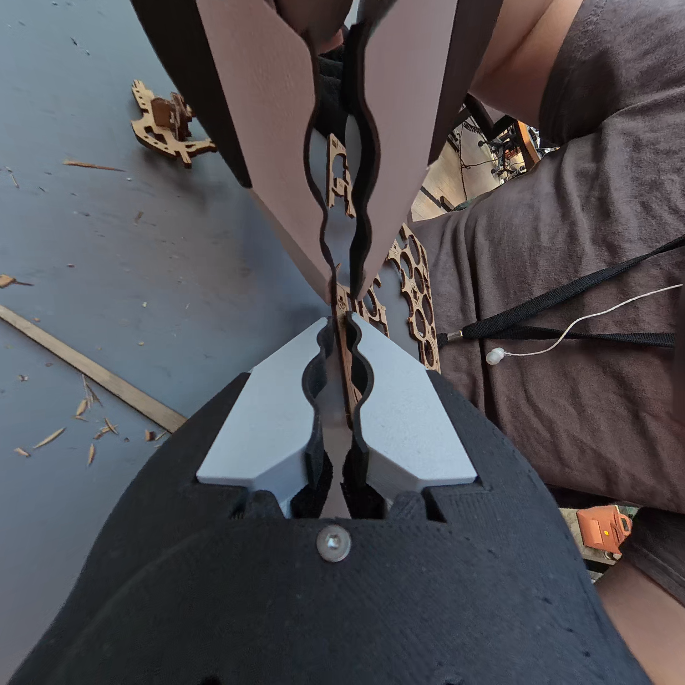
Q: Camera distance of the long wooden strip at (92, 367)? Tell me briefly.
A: Maybe 96 millimeters.
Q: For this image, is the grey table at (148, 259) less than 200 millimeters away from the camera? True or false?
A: True
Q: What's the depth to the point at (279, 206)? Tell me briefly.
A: Estimated at 98 millimeters.
